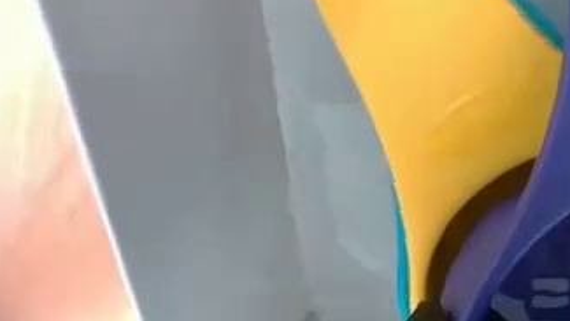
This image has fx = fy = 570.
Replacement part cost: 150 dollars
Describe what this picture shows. A blurry close-up shows a pinkish-cream area, a grey band and a paler grey area, with a curved yellow-orange shape and a purple object on the right.
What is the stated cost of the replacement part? 150 dollars
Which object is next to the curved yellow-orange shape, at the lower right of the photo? A purple object is next to the yellow-orange shape.
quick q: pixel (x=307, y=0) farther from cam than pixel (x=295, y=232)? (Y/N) N.
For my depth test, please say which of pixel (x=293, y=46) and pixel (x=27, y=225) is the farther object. pixel (x=27, y=225)
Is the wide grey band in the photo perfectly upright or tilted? Tilted
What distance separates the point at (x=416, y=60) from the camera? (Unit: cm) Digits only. 12.1
